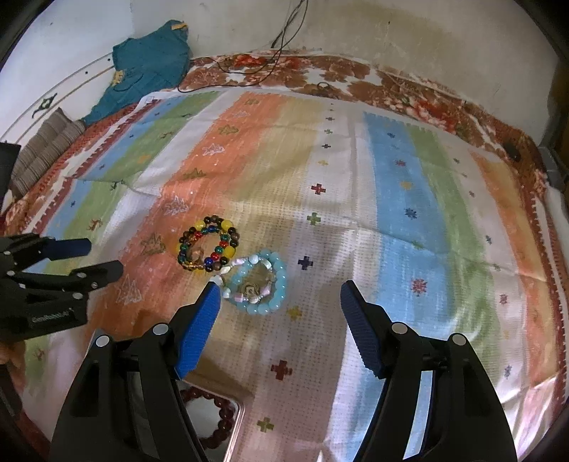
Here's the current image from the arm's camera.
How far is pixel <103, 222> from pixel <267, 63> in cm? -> Straight line: 74.3 centimetres.
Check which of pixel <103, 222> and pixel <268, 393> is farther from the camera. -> I'd go with pixel <103, 222>.
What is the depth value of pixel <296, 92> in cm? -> Maybe 51.7 centimetres.
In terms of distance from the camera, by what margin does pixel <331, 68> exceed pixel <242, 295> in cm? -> Looks like 37.3 centimetres.
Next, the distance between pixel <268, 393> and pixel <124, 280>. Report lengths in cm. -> 20.3 centimetres or so.
